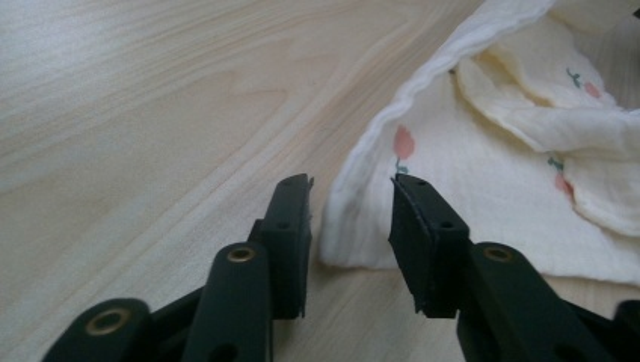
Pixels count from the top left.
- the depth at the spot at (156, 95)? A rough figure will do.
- Maybe 13 cm.
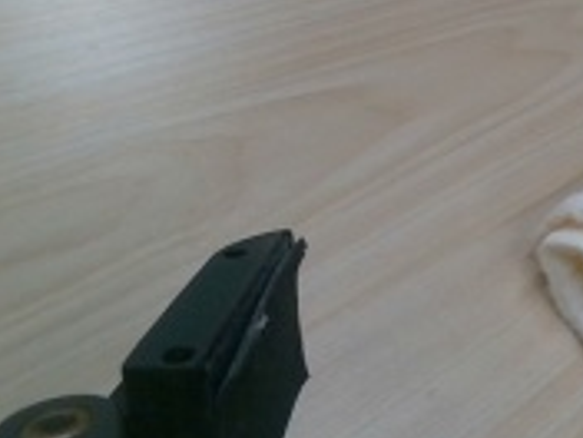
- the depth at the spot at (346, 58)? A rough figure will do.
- Maybe 25 cm.
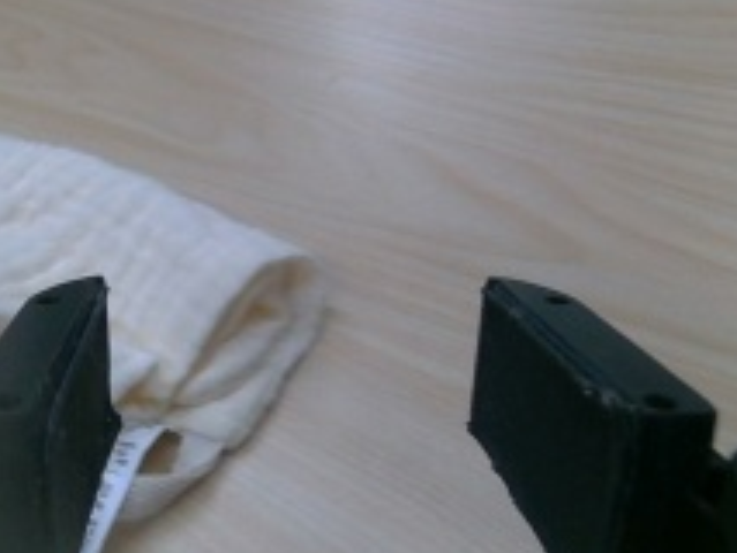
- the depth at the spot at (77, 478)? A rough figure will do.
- Maybe 8 cm.
